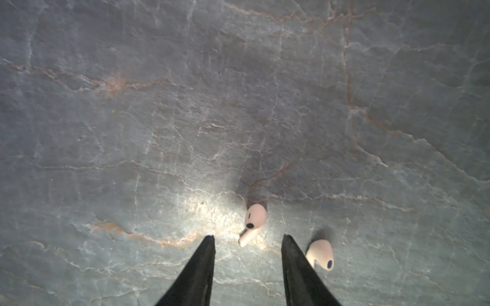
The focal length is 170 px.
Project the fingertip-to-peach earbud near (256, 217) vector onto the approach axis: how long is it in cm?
2.2 cm
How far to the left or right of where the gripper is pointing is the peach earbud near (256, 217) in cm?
0.6 cm right
